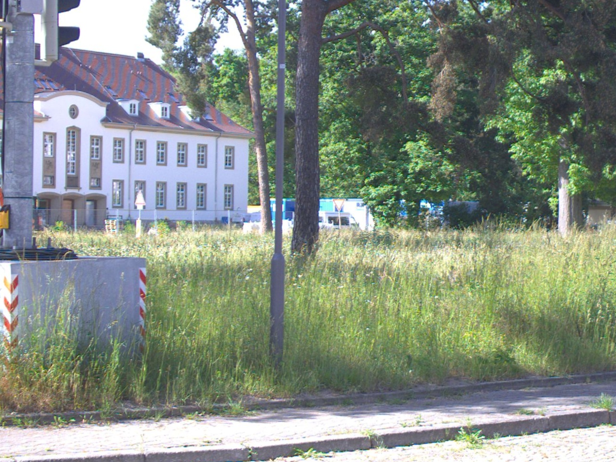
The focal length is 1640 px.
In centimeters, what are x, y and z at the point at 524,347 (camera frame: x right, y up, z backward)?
(197, -106, -1492)

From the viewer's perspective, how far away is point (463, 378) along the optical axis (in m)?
13.9

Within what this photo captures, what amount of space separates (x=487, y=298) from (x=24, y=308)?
5683 millimetres

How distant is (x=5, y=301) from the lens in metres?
11.7

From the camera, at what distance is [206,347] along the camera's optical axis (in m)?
13.0

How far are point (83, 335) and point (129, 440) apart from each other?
1.30 metres

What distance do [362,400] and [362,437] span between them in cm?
167

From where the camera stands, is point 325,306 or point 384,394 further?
point 325,306

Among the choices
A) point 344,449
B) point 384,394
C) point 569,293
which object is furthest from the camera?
point 569,293

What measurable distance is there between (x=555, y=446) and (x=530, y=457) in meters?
0.78

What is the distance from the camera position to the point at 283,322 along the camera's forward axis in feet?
43.1

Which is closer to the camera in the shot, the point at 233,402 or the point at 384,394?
the point at 233,402

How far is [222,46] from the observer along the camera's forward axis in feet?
262

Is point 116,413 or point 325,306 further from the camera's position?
point 325,306

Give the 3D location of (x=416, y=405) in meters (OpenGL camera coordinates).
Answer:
(0.86, -1.38, -13.03)

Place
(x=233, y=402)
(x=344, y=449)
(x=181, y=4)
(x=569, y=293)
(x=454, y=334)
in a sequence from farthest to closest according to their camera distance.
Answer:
(x=181, y=4), (x=569, y=293), (x=454, y=334), (x=233, y=402), (x=344, y=449)

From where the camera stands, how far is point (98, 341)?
12143 millimetres

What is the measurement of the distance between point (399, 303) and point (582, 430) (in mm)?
3422

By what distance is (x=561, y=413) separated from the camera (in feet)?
40.9

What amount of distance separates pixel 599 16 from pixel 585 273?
10625 mm

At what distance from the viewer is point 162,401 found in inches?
472

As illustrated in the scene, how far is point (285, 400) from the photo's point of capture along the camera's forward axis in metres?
12.5

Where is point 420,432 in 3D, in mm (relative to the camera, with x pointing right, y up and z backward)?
(790, -1402, -11455)
